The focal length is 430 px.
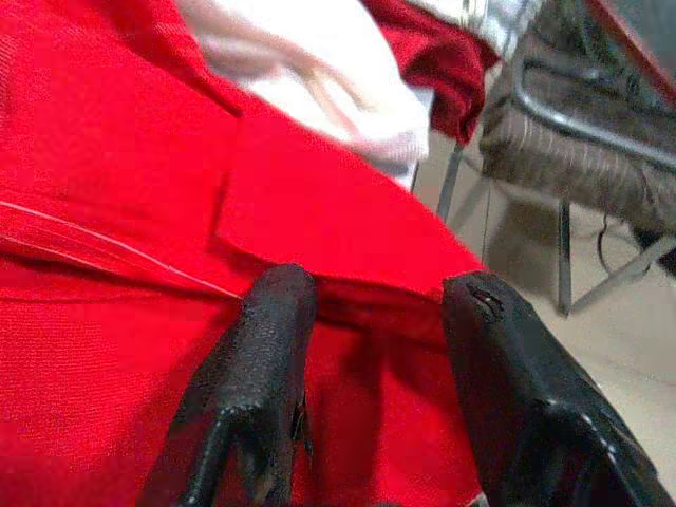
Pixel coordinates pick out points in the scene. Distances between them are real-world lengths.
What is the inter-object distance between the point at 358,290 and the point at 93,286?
0.215 feet

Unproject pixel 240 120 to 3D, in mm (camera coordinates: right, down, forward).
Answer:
(-30, -41, 131)

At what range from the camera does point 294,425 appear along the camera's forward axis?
72mm

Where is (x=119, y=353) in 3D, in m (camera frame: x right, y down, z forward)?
(-0.051, 0.022, 0.098)

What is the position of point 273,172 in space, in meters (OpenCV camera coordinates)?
(-0.019, -0.024, 0.123)

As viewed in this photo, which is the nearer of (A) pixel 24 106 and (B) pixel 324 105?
(A) pixel 24 106

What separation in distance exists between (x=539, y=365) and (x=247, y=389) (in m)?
0.044

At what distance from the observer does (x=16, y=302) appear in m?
0.096

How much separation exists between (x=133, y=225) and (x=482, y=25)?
221 mm

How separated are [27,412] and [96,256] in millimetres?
36

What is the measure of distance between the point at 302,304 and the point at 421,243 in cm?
4.6

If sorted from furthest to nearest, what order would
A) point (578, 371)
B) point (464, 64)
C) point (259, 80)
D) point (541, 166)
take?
1. point (541, 166)
2. point (464, 64)
3. point (259, 80)
4. point (578, 371)

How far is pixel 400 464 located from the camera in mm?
105

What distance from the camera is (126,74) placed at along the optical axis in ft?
0.372

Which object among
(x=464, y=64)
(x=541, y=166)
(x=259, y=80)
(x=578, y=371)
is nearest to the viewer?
(x=578, y=371)

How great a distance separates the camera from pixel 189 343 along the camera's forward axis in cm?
10.4

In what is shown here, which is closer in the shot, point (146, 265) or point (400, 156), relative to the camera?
point (146, 265)

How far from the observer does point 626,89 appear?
79.3 cm

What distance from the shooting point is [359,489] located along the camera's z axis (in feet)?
0.331

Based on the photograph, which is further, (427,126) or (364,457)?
(427,126)

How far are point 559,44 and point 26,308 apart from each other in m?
0.974

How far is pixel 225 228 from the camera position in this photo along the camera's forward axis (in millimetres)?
110

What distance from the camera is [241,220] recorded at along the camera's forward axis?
11.2 cm
